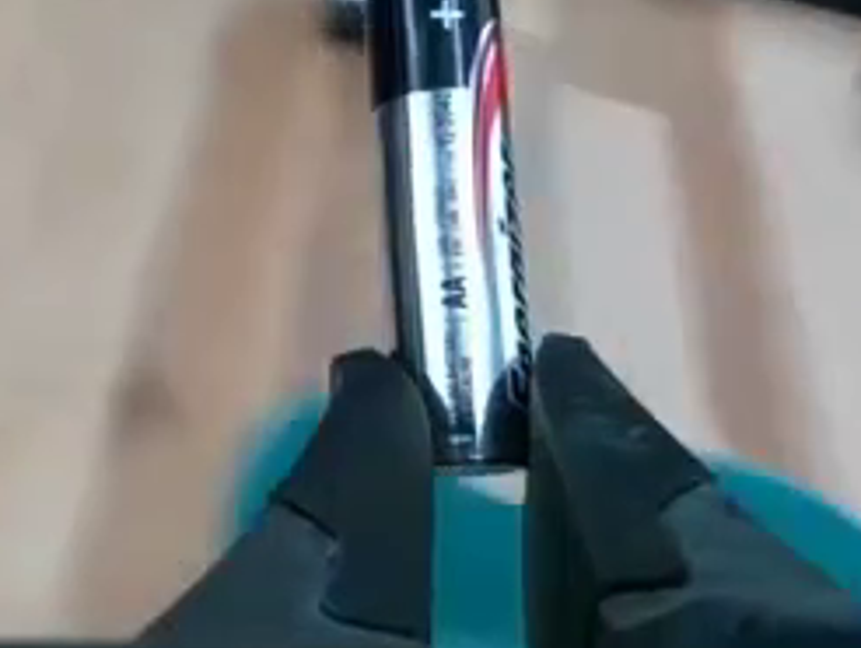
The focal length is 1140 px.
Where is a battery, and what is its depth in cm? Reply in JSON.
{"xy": [435, 5], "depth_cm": 11.8}
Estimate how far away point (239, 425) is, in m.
0.311
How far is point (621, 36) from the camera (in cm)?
47.7
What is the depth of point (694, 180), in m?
0.422
